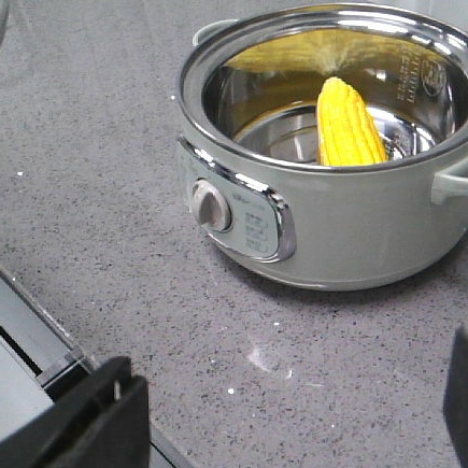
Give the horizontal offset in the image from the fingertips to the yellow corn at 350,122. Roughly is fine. 5 centimeters right.
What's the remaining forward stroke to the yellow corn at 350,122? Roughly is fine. About 34 centimeters.
